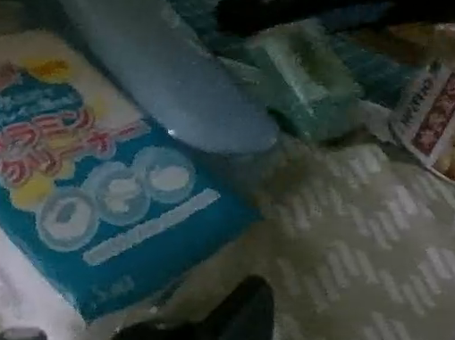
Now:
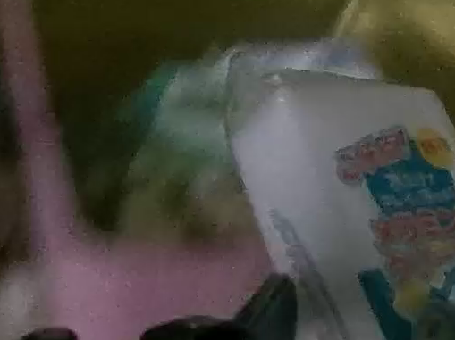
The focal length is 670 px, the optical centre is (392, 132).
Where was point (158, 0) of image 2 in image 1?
out of view
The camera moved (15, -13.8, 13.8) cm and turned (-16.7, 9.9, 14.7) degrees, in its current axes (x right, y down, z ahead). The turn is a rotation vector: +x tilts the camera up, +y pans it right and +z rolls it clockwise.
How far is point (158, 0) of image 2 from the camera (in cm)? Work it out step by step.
Match in image 1: out of view, so can't triangulate
Depth ≈ 43.5 cm
